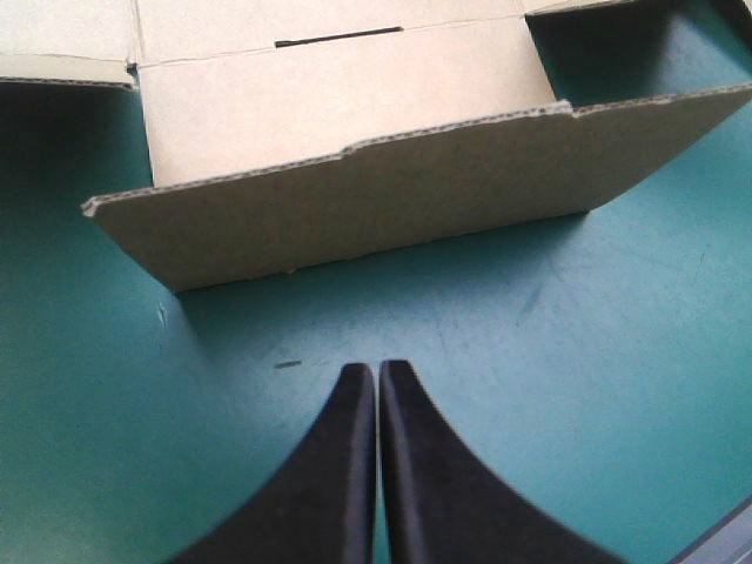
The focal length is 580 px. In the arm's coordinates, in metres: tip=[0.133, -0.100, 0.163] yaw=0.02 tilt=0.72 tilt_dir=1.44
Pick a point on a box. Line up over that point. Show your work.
Box: pixel (322, 132)
Where the gripper would land: (344, 430)
Error right in the picture ~ -0.009 m
Error up in the picture ~ 0.124 m
Picture right, in the arm's axes = (cos(yaw), sin(yaw)) = (cos(0.02), sin(0.02)) = (1.000, 0.020)
Picture up, in the arm's axes = (-sin(yaw), cos(yaw)) = (-0.020, 1.000)
Move = error right * picture right + error up * picture up = -0.009 * (1.000, 0.020) + 0.124 * (-0.020, 1.000) = (-0.011, 0.124) m
Goal = tip + move = (0.133, -0.100) + (-0.011, 0.124) = (0.122, 0.024) m
Distance to move = sqrt((-0.011)**2 + 0.124**2) = 0.124 m
Lined up before the move (within 0.02 m)? 0.124 >= 0.02, so no
